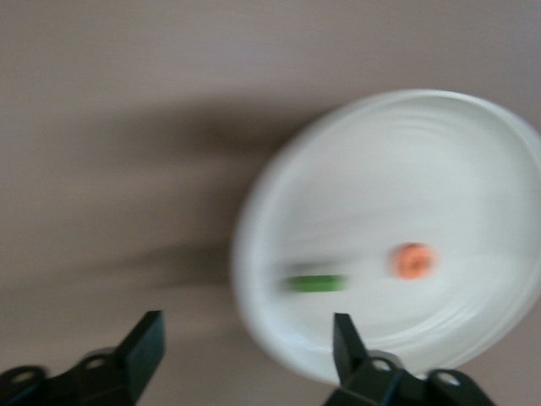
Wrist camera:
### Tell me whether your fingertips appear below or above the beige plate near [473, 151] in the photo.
below

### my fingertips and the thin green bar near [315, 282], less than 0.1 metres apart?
yes

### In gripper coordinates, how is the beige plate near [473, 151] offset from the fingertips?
0.134 metres right; 0.087 metres up; 0.043 metres forward

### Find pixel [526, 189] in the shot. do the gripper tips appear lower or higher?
lower

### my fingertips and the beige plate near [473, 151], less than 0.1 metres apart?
no

